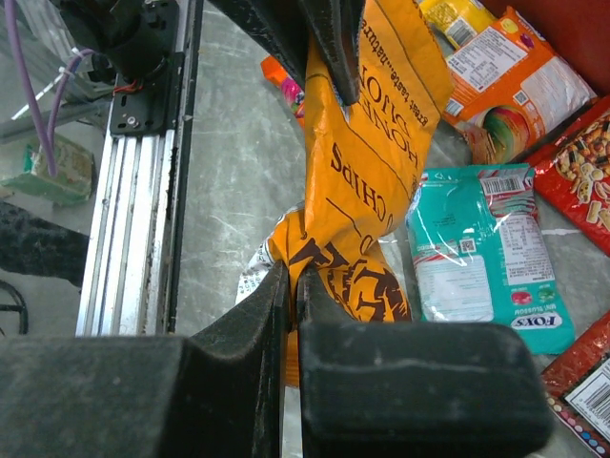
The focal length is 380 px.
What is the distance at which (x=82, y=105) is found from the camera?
104.6 centimetres

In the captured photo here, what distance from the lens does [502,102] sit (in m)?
0.354

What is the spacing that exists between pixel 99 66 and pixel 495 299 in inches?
44.81

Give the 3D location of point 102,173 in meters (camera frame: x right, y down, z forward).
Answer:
(-0.250, -0.063, 0.443)

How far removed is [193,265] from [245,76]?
23.7 cm

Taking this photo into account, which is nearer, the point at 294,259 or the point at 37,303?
the point at 294,259

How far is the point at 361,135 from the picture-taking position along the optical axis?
6.71 inches

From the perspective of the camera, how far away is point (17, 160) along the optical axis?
3.898 feet

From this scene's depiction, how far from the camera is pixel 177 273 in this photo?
1.301 feet

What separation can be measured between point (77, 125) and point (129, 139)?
116.0 centimetres

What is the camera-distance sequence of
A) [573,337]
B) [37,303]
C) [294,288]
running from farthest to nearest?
1. [37,303]
2. [573,337]
3. [294,288]

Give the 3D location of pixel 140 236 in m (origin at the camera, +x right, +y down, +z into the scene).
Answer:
(-0.190, 0.011, 0.413)

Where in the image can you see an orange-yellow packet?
(520, 91)

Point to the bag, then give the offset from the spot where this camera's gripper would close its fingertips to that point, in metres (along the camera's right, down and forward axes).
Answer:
(368, 162), offset (0.029, -0.046, 0.022)

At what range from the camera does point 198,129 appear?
1.461 ft

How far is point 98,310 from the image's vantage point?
394 millimetres

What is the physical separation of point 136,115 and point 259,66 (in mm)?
160

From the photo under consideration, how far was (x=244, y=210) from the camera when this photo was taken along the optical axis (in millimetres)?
406

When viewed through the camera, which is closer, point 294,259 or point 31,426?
point 31,426
